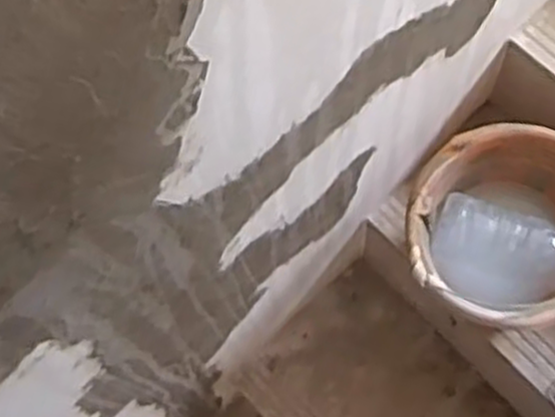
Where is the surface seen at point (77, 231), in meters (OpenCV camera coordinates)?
(-0.131, 0.015, 0.539)

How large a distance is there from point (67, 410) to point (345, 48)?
43.6cm

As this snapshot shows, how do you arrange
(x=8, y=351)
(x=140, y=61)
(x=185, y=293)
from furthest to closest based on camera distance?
1. (x=185, y=293)
2. (x=8, y=351)
3. (x=140, y=61)

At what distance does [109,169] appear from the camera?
51.1 centimetres

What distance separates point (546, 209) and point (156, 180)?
0.613m

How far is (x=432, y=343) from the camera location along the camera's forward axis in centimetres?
119.3

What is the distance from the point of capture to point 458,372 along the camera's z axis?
1169 millimetres

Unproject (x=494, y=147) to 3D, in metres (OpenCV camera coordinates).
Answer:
(0.263, -0.073, 0.943)

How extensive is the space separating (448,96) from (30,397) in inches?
22.79

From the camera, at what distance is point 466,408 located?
1.148 m

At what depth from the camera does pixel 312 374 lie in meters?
1.176

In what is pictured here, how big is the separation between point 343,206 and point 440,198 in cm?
12.1

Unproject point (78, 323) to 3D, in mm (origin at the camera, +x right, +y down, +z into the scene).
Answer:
(-157, 91, 656)

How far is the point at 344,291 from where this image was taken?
1228 mm

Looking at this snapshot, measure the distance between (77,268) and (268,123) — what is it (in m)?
0.181

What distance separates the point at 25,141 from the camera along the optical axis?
430 mm

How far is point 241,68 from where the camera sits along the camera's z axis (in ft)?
1.749

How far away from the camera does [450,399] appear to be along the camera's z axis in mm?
1155

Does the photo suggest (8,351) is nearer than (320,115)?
Yes

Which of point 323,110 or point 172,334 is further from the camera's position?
point 172,334

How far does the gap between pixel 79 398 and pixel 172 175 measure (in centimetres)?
30.6

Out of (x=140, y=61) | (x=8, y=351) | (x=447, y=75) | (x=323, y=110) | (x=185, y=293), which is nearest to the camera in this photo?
(x=140, y=61)
